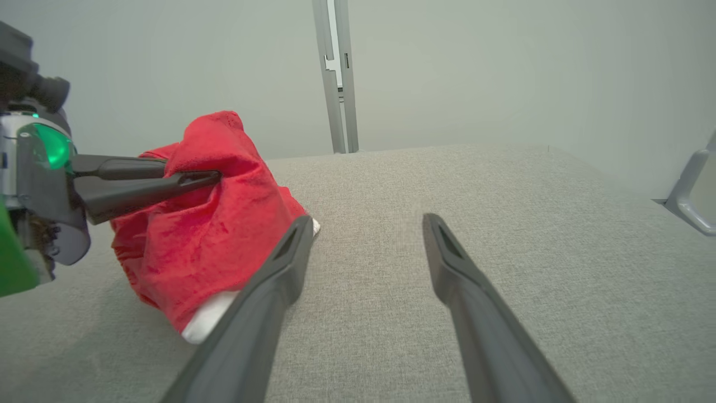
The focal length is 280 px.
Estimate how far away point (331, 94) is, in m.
0.739
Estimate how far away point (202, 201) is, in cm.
20.5
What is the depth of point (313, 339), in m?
0.205
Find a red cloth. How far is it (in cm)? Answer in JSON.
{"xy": [192, 245], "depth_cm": 18.2}
